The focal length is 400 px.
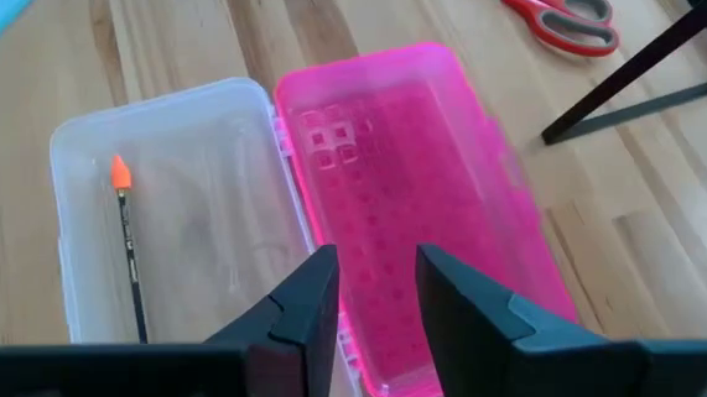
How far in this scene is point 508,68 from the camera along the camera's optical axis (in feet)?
1.083

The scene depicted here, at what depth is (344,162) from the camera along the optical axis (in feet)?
0.934

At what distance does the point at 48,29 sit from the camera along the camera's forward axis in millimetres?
292

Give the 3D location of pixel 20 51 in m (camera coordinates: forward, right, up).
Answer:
(0.283, -0.244, 0.108)

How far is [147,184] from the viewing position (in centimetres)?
26.6

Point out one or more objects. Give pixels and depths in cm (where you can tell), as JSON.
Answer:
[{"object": "pencil", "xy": [128, 246], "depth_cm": 25.3}, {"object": "clear box", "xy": [176, 203]}]

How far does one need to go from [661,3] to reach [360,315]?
1.301 ft

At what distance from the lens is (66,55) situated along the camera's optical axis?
0.943 ft

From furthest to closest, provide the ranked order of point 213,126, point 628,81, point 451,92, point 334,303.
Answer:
point 451,92 > point 213,126 > point 628,81 > point 334,303

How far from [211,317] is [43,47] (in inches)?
9.29

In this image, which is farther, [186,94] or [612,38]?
[612,38]

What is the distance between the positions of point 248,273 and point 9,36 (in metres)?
0.253

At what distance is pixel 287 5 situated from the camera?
0.324 metres

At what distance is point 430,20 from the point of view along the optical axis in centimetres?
33.6

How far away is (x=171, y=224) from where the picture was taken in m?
0.259

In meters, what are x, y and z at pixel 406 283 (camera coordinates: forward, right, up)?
(0.265, 0.035, -0.056)

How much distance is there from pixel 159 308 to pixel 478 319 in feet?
0.754

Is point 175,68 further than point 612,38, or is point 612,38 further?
point 612,38
